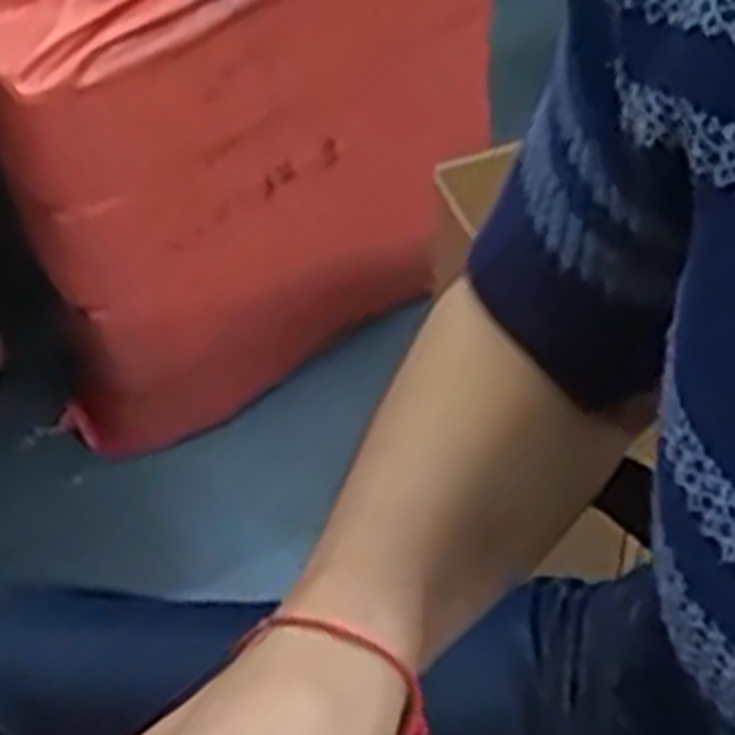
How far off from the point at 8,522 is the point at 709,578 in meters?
1.077

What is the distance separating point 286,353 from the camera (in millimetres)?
1369

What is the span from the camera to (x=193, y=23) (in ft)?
3.495

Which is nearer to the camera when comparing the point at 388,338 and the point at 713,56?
the point at 713,56

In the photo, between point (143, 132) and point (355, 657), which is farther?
point (143, 132)

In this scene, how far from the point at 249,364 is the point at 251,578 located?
201mm

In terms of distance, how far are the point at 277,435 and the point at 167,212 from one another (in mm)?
295

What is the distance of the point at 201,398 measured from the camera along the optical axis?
1.330 meters

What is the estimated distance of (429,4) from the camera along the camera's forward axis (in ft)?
3.817

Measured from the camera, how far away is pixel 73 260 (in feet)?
3.810

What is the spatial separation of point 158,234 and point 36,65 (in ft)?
0.671

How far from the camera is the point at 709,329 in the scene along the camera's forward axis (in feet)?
1.021

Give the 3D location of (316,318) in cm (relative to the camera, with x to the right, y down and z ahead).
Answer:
(-4.9, -4.8, 135.5)

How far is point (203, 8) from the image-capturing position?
1060mm

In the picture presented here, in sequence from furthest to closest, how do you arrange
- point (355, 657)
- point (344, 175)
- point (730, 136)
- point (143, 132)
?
1. point (344, 175)
2. point (143, 132)
3. point (355, 657)
4. point (730, 136)

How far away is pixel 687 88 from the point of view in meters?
0.296

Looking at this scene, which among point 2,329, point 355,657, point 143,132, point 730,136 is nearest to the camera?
point 730,136

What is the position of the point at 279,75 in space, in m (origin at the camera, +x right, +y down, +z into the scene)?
(-0.071, -0.236, 1.129)

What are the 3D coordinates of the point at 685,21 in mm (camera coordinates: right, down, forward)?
(66, -72, 293)

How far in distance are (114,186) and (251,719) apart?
0.863 metres

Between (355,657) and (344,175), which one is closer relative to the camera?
(355,657)

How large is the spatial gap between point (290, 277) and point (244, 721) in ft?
3.263

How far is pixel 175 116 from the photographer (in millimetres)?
1115
